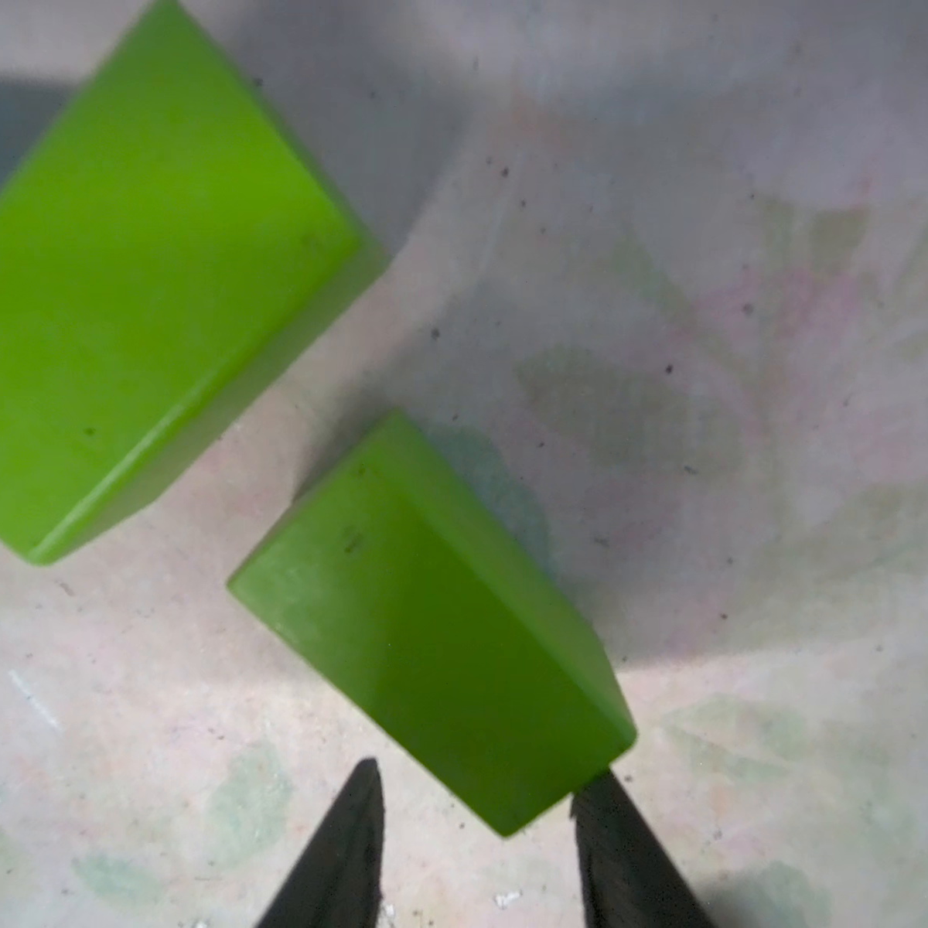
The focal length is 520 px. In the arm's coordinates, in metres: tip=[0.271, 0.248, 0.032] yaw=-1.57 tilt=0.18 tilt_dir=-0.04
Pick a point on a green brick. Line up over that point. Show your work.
Green brick: pixel (391, 581)
Spot straight below the gripper: (466, 693)
Offset right in the picture ≈ -0.011 m
Offset up in the picture ≈ 0.043 m
Picture right, in the arm's axes = (cos(yaw), sin(yaw)) = (cos(-1.57), sin(-1.57)) = (0.001, -1.000)
Picture up, in the arm's axes = (-sin(yaw), cos(yaw)) = (1.000, 0.001)
Move = offset right · picture right + offset up · picture up = -0.011 · (0.001, -1.000) + 0.043 · (1.000, 0.001) = (0.043, 0.011) m
Goal = tip + move = (0.271, 0.248) + (0.043, 0.011) = (0.314, 0.259) m
Length of the move = √(0.043² + 0.011²) = 0.044 m
Already lined up (within 0.02 m)? 0.044 ≥ 0.02, so no
